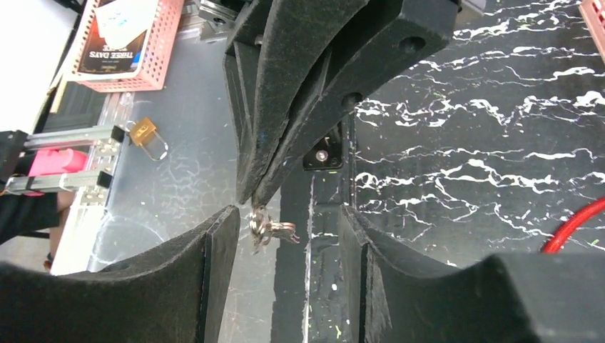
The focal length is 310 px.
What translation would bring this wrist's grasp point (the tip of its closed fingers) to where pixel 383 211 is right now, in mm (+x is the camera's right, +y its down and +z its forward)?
(133, 39, 332)

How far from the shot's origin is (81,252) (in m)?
0.607

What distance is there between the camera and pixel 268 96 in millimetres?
113

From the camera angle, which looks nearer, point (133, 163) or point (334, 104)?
point (334, 104)

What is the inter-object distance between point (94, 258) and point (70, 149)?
277 millimetres

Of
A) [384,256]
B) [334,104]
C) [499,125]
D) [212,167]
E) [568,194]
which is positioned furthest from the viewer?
[212,167]

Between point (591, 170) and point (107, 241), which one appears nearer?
point (591, 170)

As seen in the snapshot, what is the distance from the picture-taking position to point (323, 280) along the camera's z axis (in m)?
0.469

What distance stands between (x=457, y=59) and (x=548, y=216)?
295 millimetres

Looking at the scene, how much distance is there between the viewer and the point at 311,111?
0.390 ft

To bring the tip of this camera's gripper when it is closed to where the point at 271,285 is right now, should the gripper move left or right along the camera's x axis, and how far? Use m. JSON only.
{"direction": "left", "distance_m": 0.042}

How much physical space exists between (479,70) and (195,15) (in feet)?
2.167

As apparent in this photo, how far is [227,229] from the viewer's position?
0.132m

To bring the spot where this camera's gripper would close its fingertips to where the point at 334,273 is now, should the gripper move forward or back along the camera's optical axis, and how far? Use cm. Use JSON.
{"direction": "forward", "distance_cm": 32.0}

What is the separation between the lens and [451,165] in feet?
1.574

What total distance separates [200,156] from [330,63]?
0.550 meters

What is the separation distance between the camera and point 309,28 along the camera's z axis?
8.8 cm

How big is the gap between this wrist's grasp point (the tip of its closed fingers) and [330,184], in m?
0.375

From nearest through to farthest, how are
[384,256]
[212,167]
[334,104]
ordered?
[384,256], [334,104], [212,167]

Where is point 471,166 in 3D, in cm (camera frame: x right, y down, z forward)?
(25.9, -1.3, 47.1)

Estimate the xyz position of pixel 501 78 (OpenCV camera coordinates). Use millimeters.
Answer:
(330, -160, 510)

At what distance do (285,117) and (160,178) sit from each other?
1.875 ft

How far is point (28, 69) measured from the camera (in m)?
1.839

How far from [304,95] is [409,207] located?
0.398 m

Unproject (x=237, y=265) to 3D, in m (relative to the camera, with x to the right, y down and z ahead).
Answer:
(-0.107, 0.149, 0.510)

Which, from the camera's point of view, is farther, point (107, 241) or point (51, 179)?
point (51, 179)

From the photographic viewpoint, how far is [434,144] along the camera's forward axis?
1.636ft
